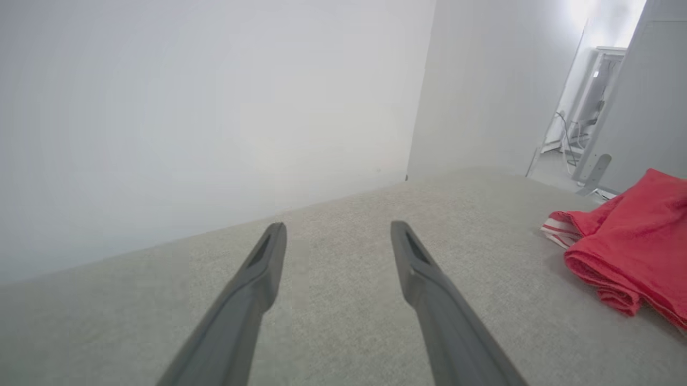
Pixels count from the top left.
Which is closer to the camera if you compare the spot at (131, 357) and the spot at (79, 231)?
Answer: the spot at (131, 357)
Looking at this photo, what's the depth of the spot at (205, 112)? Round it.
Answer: 0.41 m
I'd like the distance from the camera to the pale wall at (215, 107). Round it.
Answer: 0.41 m
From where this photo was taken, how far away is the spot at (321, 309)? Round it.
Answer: 0.21 m
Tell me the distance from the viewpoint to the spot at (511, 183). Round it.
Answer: 0.50 m
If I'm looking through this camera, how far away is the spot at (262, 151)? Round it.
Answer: 0.49 m
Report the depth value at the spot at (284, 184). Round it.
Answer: 0.54 m
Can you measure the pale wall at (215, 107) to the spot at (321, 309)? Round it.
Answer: 0.37 m
